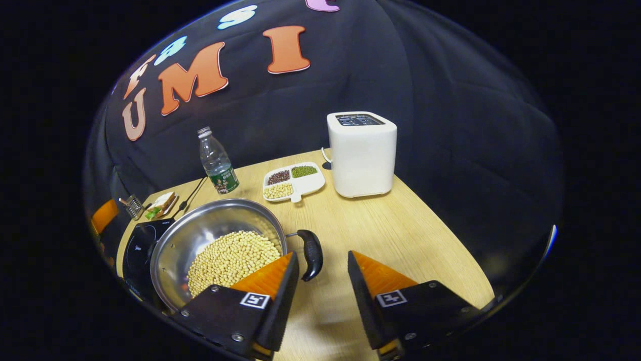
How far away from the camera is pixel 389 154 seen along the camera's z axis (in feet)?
0.865

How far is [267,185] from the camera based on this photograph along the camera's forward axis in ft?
1.349

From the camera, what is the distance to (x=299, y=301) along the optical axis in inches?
5.97

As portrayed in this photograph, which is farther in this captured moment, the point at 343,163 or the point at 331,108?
the point at 331,108

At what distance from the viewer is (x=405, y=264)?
17.7cm

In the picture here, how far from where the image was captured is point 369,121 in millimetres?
305

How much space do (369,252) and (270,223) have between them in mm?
153

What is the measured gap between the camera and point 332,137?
0.916 ft

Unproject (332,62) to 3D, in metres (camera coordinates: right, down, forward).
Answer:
(0.048, -0.549, 0.492)

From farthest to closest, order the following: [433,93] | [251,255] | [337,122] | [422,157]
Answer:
[422,157] → [433,93] → [337,122] → [251,255]

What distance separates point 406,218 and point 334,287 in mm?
182

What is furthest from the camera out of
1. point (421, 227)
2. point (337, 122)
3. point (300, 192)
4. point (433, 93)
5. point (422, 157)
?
point (422, 157)

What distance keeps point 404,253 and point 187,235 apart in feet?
1.249

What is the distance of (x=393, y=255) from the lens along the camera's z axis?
7.71 inches

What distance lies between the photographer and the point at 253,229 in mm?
250

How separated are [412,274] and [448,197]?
0.562 metres

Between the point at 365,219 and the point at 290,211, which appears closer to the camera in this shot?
the point at 365,219

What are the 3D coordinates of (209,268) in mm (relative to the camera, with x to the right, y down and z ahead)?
(-183, 163, 178)

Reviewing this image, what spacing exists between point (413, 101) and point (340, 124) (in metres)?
0.538

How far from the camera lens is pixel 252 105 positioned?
1.743 feet

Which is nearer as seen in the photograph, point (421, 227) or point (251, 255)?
point (251, 255)

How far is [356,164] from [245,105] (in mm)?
527

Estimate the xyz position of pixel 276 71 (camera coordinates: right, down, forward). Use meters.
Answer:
(-0.168, -0.481, 0.475)
